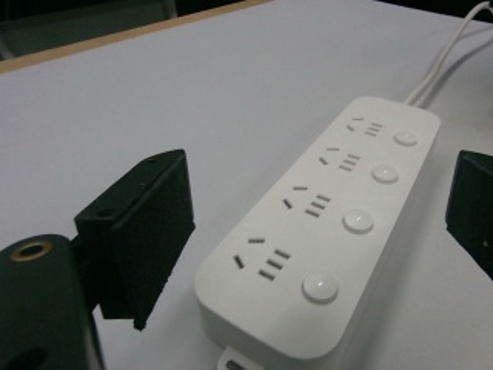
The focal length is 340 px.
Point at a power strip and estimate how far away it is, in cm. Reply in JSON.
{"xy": [285, 276], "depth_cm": 14.6}
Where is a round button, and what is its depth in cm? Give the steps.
Location: (319, 282)
Edge pixels: (302, 288), (338, 288)
Span in pixels = 338 - 302 = 36 px
Physical span: about 1.5 cm
Depth = focal length * physical span / span in pixels = 340 * 1.5 / 36 = 14.2 cm
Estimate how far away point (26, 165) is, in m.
0.25
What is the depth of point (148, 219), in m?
0.08
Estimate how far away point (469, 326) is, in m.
0.16
